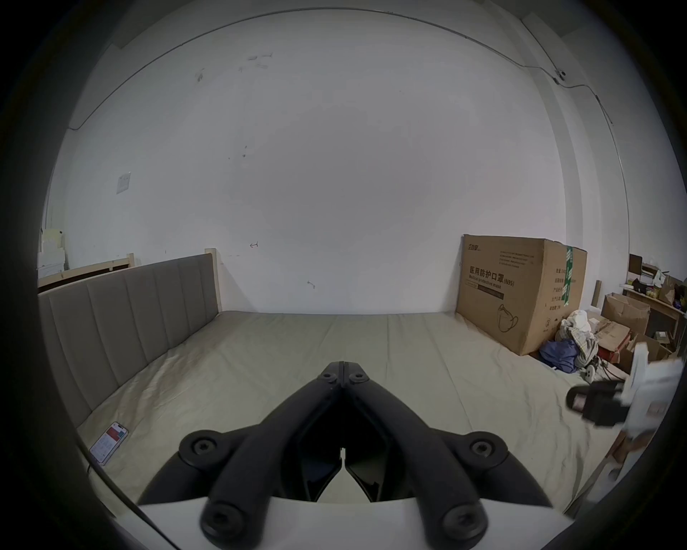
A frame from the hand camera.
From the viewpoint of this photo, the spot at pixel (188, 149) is 0.93 meters away.
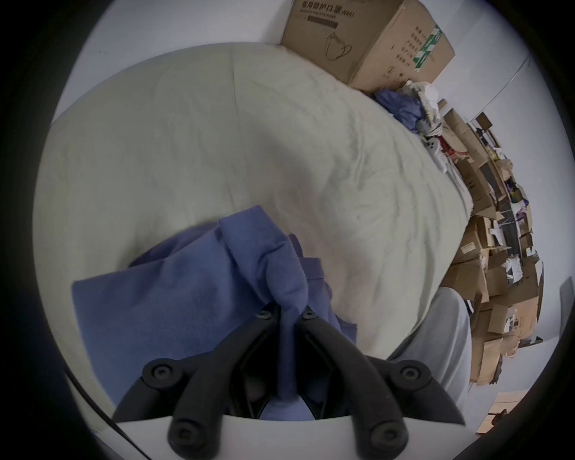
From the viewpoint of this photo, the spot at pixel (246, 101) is 0.25 meters away.
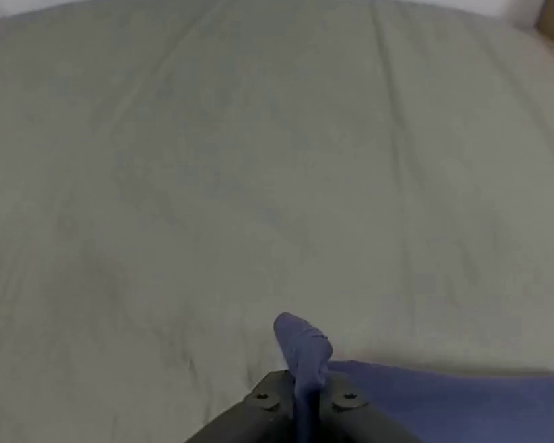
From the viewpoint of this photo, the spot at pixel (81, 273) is 0.24 meters away.
